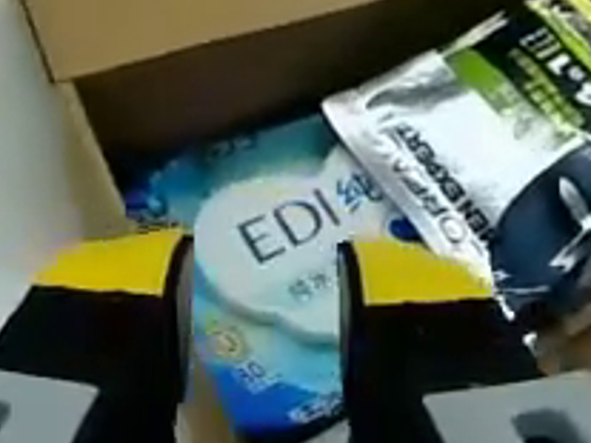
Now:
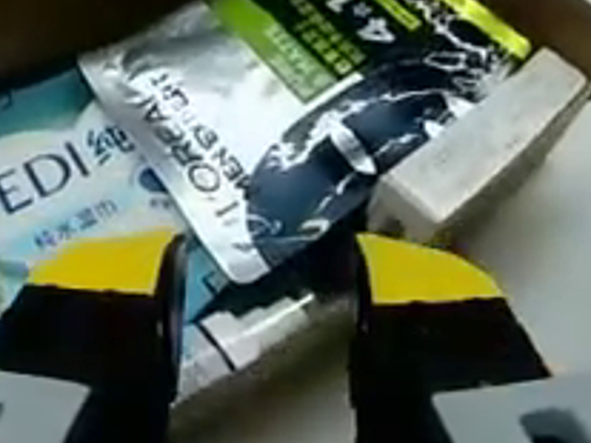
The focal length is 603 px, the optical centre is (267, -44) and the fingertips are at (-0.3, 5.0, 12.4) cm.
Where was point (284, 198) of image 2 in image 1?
[522, 251]
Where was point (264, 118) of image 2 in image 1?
[503, 174]
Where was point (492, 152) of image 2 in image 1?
out of view
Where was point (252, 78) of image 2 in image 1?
[490, 134]
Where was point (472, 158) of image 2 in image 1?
out of view
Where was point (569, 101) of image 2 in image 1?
out of view
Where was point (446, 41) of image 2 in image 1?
out of view
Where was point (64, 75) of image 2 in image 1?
[306, 119]
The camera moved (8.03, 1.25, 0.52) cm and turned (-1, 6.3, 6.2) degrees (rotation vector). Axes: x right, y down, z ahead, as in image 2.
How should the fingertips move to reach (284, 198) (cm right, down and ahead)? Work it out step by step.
Match in image 1: (522, 251)
Lens distortion: too large to triangulate
Depth: about 20.0 cm
Right of the camera: about 0.6 cm
Down from the camera: about 8.5 cm
Offset = (right, down, depth) - fingertips = (0.6, 8.5, 20.0) - (-0.3, 5.0, 12.4) = (0.9, 3.5, 7.6) cm
Between the fingers? no
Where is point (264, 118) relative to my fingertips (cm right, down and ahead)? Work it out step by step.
Match in image 1: (503, 174)
Lens distortion: too large to triangulate
Depth: about 22.3 cm
Right of the camera = (x - centre x) * depth / focal length = (264 - 267) * 22.3 / 603 = -0.1 cm
Down from the camera = (y - centre y) * depth / focal length = (118 - (-44)) * 22.3 / 603 = 6.0 cm
Offset = (right, down, depth) - fingertips = (-0.1, 6.0, 22.3) - (-0.3, 5.0, 12.4) = (0.2, 1.0, 9.9) cm
Between the fingers? no
